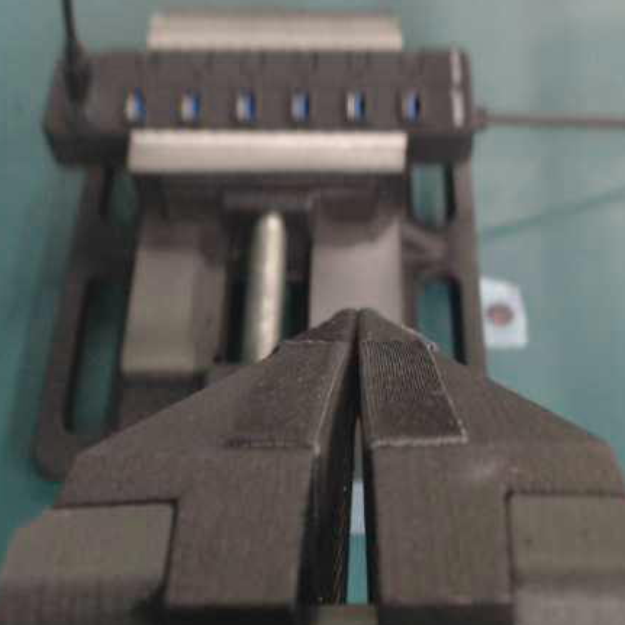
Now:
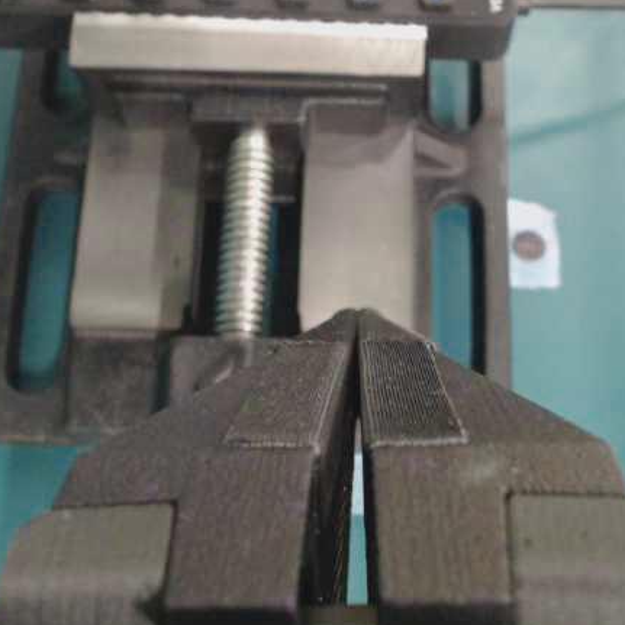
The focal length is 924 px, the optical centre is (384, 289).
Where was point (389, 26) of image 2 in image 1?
[376, 135]
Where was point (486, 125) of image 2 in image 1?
[459, 219]
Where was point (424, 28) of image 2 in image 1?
[404, 135]
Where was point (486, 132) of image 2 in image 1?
[459, 225]
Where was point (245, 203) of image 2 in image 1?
[264, 271]
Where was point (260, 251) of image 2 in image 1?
[276, 308]
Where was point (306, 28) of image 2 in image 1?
[312, 138]
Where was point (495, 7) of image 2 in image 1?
[458, 124]
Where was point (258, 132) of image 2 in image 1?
[275, 217]
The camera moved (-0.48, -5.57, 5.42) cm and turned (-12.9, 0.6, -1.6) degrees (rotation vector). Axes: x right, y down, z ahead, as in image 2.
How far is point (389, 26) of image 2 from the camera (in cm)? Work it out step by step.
Match in image 1: (376, 135)
Lens distortion: small
Without the rotation = (376, 135) rotated by (12.9, -0.6, 1.6) degrees = (373, -91)
Parallax in y = -91 - 26 = -117 px
Pixels from centre = -91 - 289 = -380 px
Depth = (focal length · move down - pixels from centre · move ahead) / parallax = (924 · (-5.57) - (-380) · 5.42) / (-117) = (-5146.68 - (-2059.6)) / (-117) = -3087.08 / (-117) = 26.4 cm
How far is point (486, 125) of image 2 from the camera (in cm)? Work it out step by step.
Match in image 1: (459, 219)
Lens distortion: small
Without the rotation = (459, 219) rotated by (12.9, -0.6, 1.6) degrees = (457, 5)
Parallax in y = 5 - 125 = -120 px
Pixels from centre = 5 - 289 = -284 px
Depth = (focal length · move down - pixels from centre · move ahead) / parallax = (924 · (-5.57) - (-284) · 5.42) / (-120) = (-5146.68 - (-1539.28)) / (-120) = -3607.4 / (-120) = 30.1 cm
